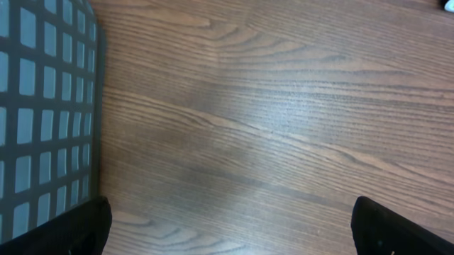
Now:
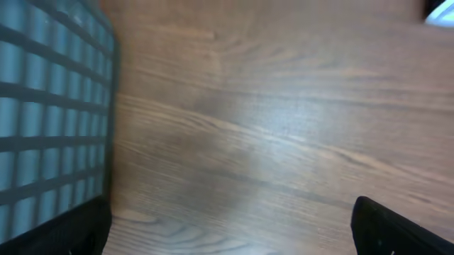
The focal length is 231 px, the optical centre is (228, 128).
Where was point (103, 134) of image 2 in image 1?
[88, 133]
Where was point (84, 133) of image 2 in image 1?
[64, 135]
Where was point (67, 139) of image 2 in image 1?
[42, 144]
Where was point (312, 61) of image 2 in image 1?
[316, 53]
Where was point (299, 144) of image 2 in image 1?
[300, 143]
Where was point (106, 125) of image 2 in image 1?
[92, 123]
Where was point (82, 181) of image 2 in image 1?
[64, 187]
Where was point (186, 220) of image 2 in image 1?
[180, 222]
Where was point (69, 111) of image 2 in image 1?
[43, 112]
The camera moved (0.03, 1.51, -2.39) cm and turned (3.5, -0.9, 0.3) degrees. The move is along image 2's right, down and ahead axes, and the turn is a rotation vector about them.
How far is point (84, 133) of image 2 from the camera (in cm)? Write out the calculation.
Same point in image 1: (64, 135)
Lens distortion: small
With the camera's turn undone = (64, 135) rotated by (-3.5, 0.9, -0.3) degrees = (69, 150)
Disparity in y = 150 - 133 = 17 px
Pixels from centre = 150 - 128 = 22 px
Depth = (focal length * move down - pixels from centre * move ahead) / disparity = (231 * 1.51 - 22 * (-2.39)) / 17 = (348.81 - (-52.58)) / 17 = 401.39 / 17 = 23.6 cm
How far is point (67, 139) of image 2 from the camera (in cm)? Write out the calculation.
Same point in image 1: (42, 144)
Lens distortion: small
With the camera's turn undone = (42, 144) rotated by (-3.5, 0.9, -0.3) degrees = (47, 159)
Disparity in x = 47 - 67 = -20 px
Pixels from centre = 47 - 228 = -181 px
Depth = (focal length * move right - pixels from centre * move ahead) / disparity = (231 * 0.03 - (-181) * (-2.39)) / (-20) = (6.93 - 432.59) / (-20) = -425.66 / (-20) = 21.3 cm
